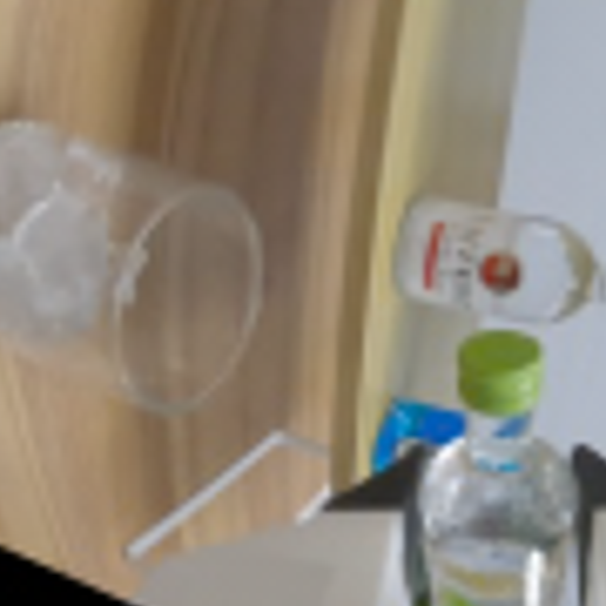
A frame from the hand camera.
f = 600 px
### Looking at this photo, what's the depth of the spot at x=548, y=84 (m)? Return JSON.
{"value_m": 1.714}

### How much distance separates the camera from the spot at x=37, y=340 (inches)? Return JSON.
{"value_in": 6.1}

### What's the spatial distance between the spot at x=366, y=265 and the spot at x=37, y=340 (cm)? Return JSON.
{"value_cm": 10.8}

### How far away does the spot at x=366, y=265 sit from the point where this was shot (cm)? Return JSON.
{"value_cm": 19.4}

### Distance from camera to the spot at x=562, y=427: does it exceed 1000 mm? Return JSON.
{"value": true}

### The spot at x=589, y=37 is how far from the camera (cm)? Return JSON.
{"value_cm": 159.8}

